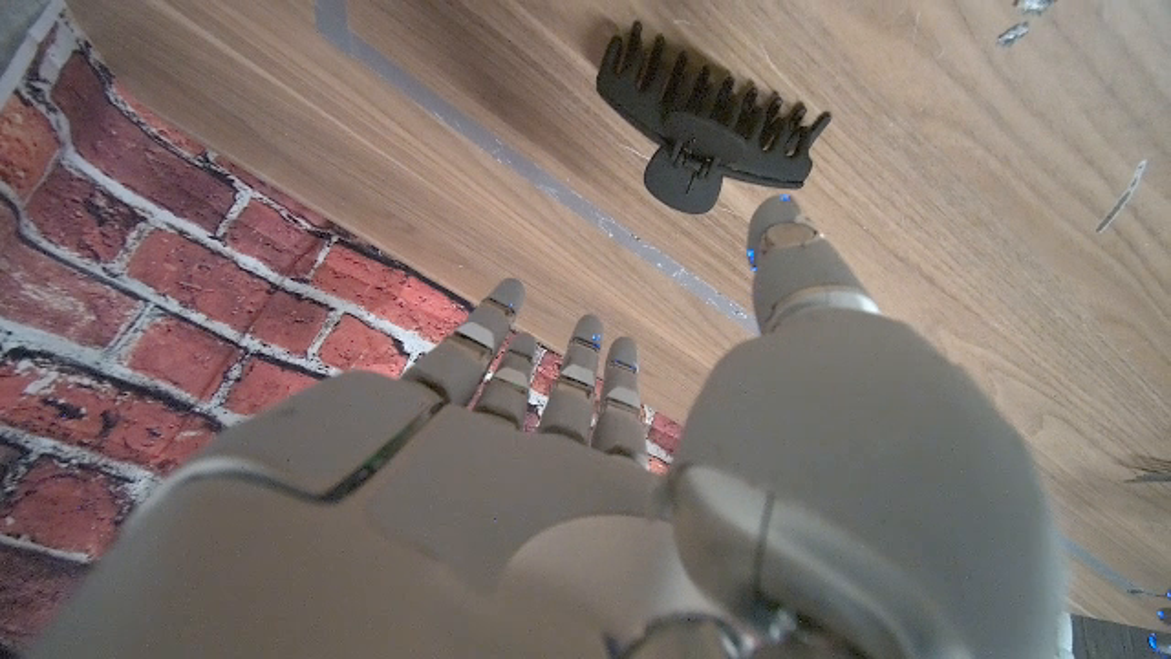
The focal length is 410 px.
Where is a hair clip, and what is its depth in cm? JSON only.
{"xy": [710, 121], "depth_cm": 17.3}
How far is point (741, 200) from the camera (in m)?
0.253
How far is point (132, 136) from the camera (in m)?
0.408
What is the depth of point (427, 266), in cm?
47.3
